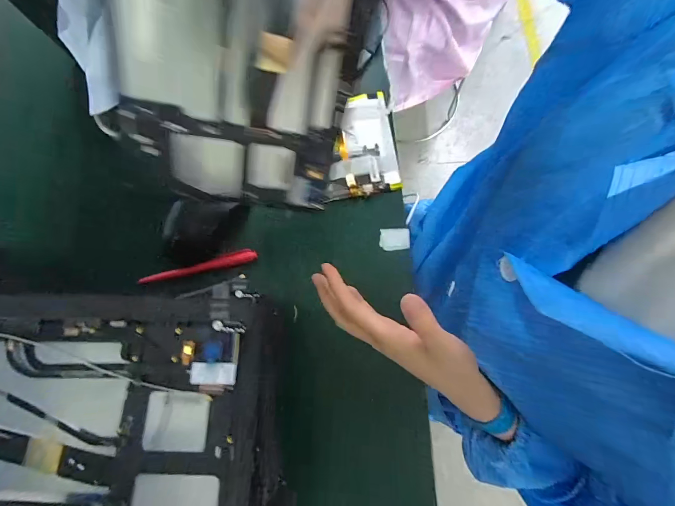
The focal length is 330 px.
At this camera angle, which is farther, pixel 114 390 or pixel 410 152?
pixel 410 152

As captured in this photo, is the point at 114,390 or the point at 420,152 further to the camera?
the point at 420,152

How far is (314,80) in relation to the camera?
23.7 cm

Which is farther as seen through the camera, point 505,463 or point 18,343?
point 505,463

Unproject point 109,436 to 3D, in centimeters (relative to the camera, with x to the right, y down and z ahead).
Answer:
(-11.6, 9.4, 17.0)

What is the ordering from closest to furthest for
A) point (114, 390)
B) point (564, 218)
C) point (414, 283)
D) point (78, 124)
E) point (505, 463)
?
point (114, 390) < point (564, 218) < point (505, 463) < point (414, 283) < point (78, 124)

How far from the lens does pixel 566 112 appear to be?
25.5cm

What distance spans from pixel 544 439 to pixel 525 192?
0.628ft

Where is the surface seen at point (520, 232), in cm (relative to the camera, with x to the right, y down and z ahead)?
(14.2, -1.6, 26.0)

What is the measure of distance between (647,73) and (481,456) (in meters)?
0.304

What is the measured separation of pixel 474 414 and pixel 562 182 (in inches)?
7.35

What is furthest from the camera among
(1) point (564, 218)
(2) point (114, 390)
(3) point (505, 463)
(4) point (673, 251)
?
(3) point (505, 463)

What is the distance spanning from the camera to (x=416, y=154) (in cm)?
122.6

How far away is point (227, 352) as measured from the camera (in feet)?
0.585

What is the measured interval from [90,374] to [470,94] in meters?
1.494

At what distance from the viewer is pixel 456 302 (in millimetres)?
339

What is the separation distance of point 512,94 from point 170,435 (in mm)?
1560

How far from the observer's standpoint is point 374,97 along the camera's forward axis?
40.8 centimetres

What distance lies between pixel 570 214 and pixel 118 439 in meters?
0.293

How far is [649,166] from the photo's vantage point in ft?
0.526

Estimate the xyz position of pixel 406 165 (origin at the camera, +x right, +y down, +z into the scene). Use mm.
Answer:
(252, -320, 1216)

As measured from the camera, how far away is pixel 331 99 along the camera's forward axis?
0.244 m

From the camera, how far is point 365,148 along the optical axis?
0.395 metres
